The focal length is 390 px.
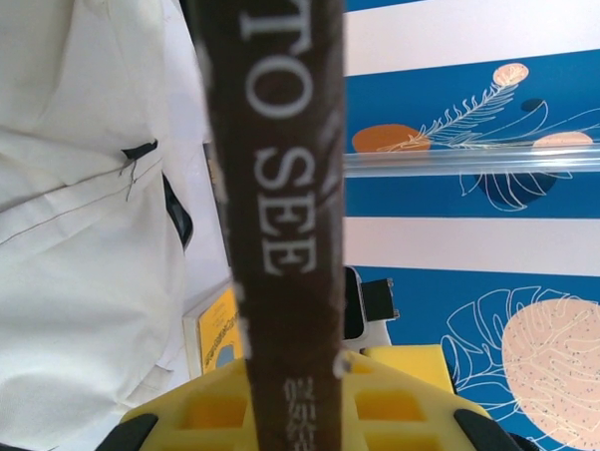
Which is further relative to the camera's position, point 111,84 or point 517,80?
point 517,80

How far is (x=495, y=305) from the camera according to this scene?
72.4 centimetres

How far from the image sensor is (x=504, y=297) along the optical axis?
725mm

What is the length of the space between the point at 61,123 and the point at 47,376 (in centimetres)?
19.7

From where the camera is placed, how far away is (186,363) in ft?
1.77

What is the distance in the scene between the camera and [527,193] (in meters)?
0.78

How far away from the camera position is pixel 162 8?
0.47m

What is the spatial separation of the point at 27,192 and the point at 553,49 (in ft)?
2.16

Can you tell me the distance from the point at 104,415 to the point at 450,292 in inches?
24.45

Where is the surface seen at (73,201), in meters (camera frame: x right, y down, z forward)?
(-0.189, -0.020, 0.325)

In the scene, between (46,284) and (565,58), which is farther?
(565,58)

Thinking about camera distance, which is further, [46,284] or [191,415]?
[46,284]

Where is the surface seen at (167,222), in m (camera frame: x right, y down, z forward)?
(-0.157, -0.004, 0.466)

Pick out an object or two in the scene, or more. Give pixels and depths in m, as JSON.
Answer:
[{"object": "book", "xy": [284, 184], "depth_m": 0.046}, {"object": "backpack", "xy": [71, 284], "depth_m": 0.318}]

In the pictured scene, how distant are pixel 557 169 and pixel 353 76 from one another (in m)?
0.46

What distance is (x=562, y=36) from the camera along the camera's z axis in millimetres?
525

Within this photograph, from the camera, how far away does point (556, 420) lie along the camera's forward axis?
2.094 ft

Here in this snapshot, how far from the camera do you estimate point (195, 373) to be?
1.787ft
